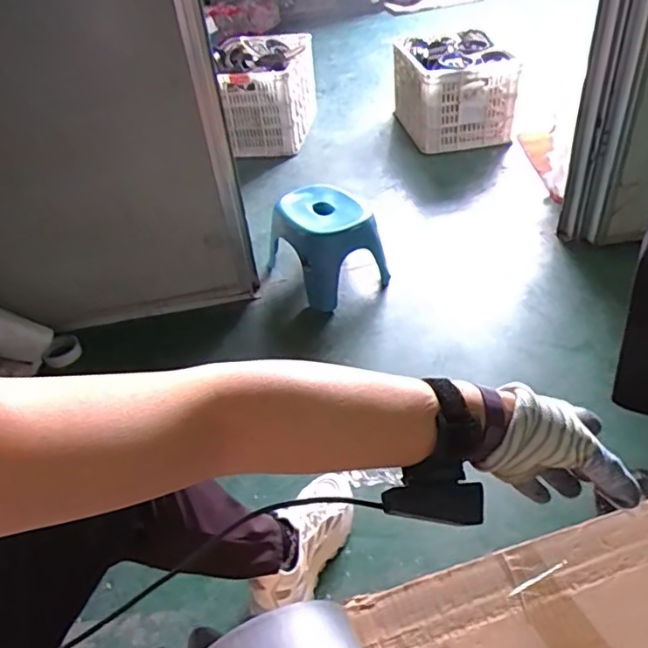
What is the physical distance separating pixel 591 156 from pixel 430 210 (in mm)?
538

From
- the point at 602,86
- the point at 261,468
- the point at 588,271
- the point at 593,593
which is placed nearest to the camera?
the point at 261,468

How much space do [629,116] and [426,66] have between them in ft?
2.65

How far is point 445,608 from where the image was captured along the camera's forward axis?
511 mm

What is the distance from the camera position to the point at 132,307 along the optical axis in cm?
145.0

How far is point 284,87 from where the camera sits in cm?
196.6

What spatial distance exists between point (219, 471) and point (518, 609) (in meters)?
0.32

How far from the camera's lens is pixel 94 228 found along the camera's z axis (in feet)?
4.64

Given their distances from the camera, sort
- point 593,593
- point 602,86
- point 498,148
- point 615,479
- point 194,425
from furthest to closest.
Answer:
1. point 498,148
2. point 602,86
3. point 593,593
4. point 615,479
5. point 194,425

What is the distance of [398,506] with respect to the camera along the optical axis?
1.387 feet

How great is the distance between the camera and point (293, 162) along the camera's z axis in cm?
203.7

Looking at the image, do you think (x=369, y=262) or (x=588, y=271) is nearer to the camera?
(x=588, y=271)

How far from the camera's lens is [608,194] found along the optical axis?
1.36 metres

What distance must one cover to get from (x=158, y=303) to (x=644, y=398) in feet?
3.59

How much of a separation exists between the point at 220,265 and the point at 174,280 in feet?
0.42

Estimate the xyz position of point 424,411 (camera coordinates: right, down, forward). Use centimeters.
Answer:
(6.9, 6.0, 39.4)

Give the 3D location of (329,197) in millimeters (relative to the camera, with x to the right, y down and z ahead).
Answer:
(13, -332, 1478)

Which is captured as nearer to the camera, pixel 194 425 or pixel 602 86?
pixel 194 425

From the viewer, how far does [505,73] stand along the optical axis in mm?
1805

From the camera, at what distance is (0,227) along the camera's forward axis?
139.0 cm

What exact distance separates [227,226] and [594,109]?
0.89 m

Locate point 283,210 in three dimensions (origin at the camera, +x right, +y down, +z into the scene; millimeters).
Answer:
(-100, -283, 1405)
